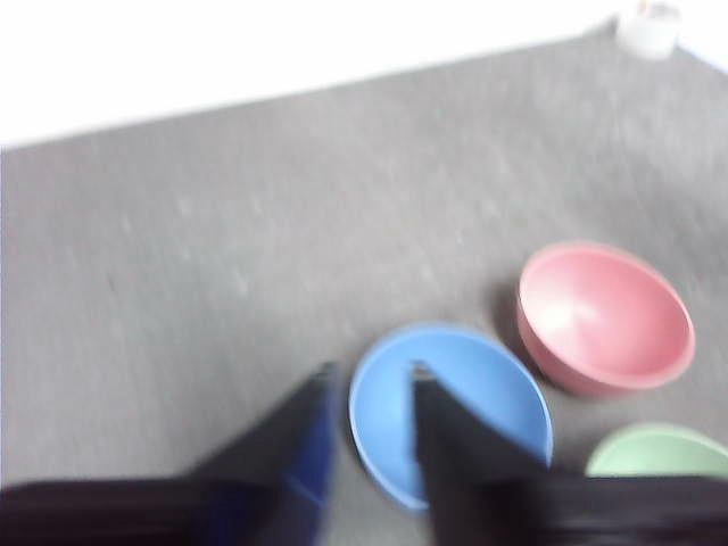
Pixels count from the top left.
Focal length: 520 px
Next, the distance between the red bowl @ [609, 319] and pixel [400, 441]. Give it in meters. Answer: approx. 0.264 m
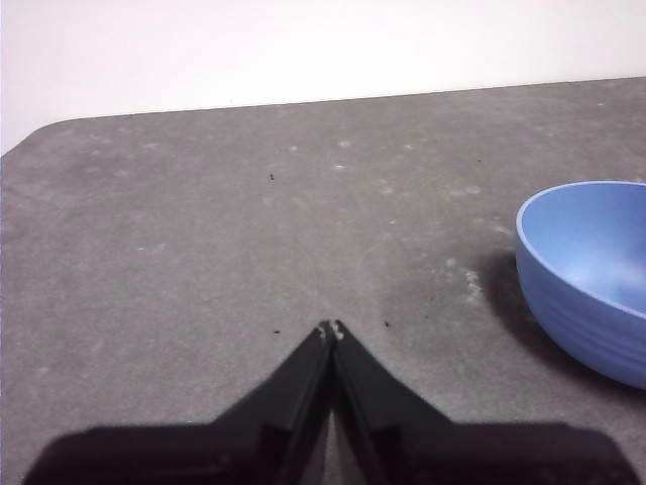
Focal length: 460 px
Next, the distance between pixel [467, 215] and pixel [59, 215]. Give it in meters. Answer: approx. 0.401 m
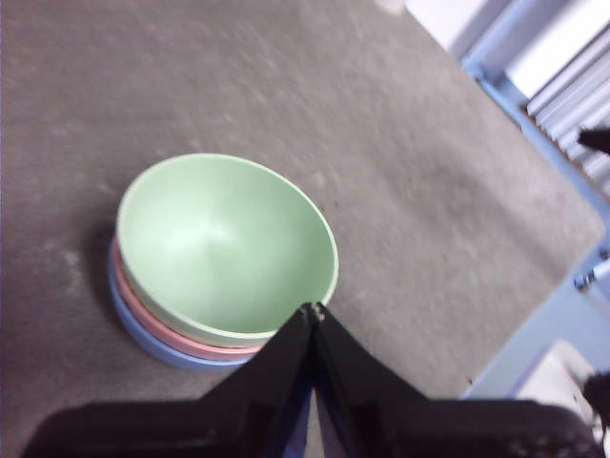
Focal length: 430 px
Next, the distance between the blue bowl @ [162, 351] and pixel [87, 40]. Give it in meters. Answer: approx. 0.406 m
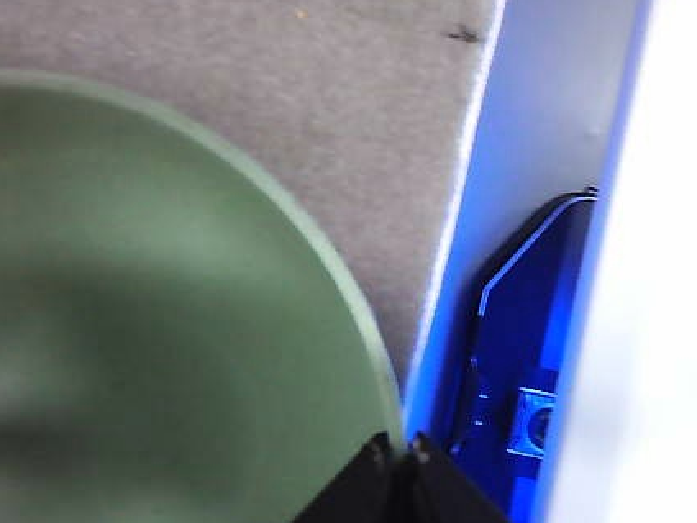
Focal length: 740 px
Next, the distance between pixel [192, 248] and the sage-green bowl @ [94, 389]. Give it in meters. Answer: approx. 0.043 m
